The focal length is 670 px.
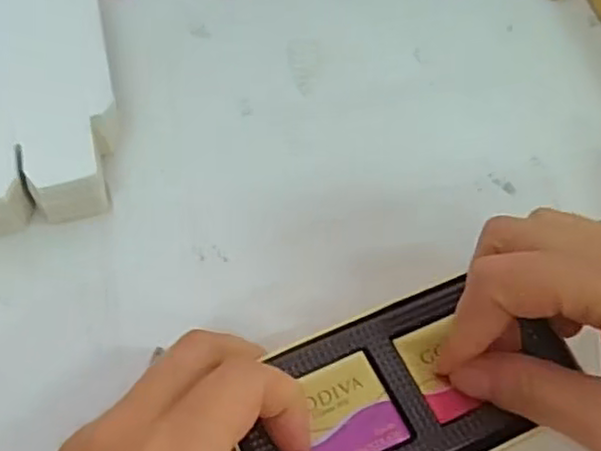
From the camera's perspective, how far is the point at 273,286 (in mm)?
272

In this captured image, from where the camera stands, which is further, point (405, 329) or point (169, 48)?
point (169, 48)

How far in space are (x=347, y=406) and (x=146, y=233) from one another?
4.34 inches

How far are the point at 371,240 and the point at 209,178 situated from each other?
0.07 m

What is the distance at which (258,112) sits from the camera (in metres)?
0.31

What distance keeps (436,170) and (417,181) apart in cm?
1.1

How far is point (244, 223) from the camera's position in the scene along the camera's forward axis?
0.28m

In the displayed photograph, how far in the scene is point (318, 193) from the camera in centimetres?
29.7

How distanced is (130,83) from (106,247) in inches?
3.38

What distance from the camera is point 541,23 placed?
357 mm

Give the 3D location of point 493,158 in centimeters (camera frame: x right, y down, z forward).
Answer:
(8.6, -3.0, 31.1)

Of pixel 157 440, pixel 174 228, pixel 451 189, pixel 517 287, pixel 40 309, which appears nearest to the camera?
pixel 157 440

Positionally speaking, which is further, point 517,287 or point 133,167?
point 133,167

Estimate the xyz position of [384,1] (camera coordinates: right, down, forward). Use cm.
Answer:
(4.3, -11.6, 35.2)

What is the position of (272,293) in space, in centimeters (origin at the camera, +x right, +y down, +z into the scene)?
(-1.1, 2.7, 27.0)

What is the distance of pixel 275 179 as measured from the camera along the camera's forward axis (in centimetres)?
29.7

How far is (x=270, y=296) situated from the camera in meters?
0.27

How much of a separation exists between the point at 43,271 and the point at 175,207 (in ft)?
0.20

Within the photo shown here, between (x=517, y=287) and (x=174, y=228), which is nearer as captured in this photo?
(x=517, y=287)

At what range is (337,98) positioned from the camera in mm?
319

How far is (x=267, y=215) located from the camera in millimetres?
288

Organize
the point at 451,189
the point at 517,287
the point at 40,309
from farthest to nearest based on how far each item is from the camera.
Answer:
the point at 451,189, the point at 40,309, the point at 517,287

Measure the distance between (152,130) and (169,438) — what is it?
0.16 metres
